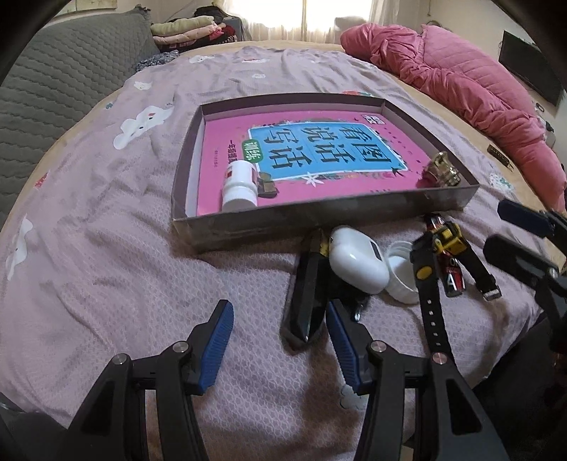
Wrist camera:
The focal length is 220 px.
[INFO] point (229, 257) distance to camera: 15.5 centimetres.
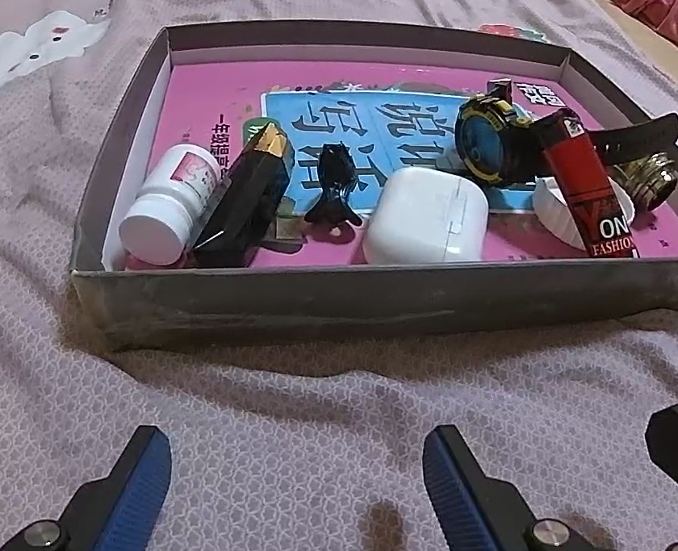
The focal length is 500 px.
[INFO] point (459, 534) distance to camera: 8.8 centimetres.
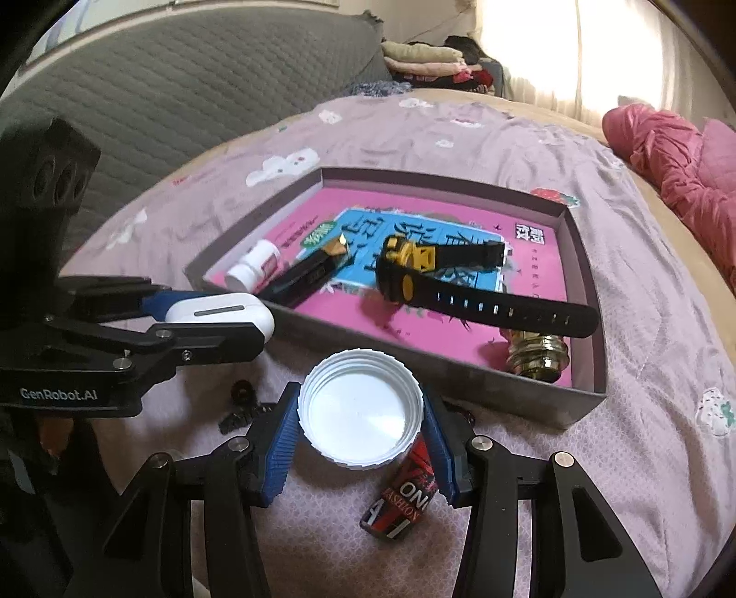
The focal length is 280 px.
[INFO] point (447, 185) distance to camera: 27.9 centimetres.
